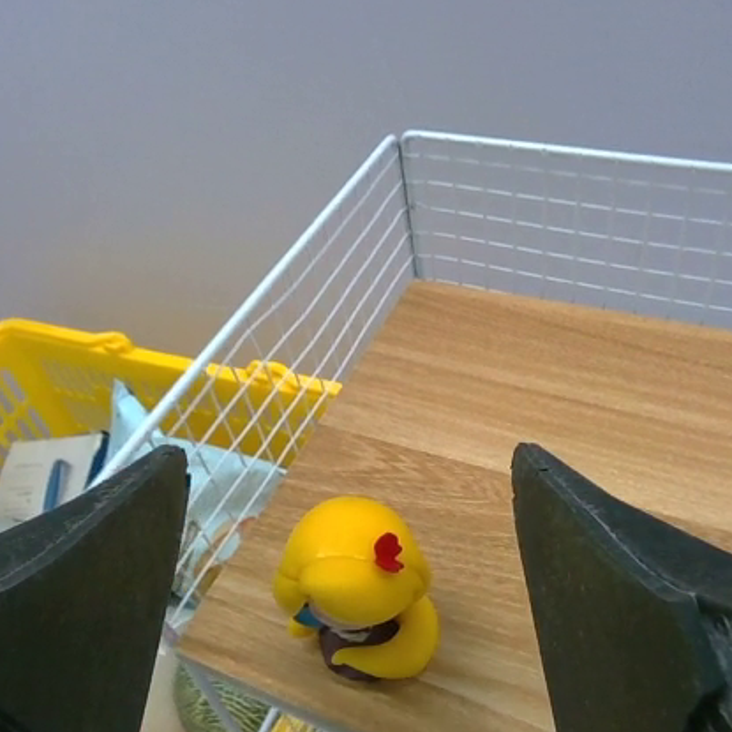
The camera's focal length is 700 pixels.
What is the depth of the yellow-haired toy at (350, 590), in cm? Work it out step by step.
Real span ≈ 3.7 cm
Edge pixels: (279, 603), (429, 577)
Span in pixels = √((429 - 279)² + (603 - 577)²) = 152 px
Depth = focal length · real span / span in pixels = 700 · 3.7 / 152 = 17.0 cm
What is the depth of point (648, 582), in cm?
7.6
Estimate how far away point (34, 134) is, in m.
0.525
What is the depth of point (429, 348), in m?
0.284
